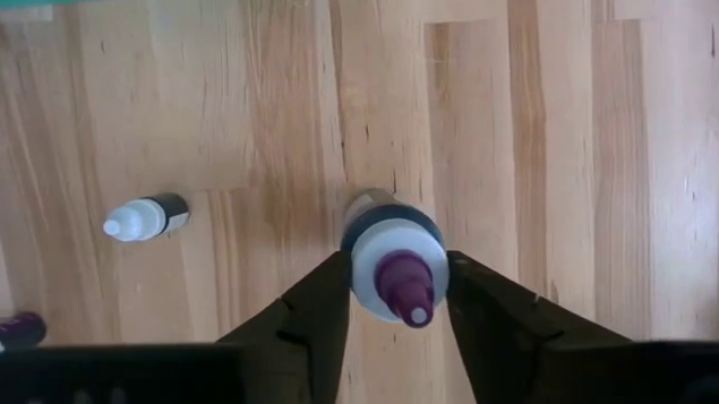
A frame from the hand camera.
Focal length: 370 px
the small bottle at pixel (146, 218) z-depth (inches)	6.0
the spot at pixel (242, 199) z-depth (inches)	7.4
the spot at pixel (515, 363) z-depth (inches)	2.5
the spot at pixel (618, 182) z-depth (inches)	7.6
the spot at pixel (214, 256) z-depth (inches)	7.5
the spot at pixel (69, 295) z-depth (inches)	7.5
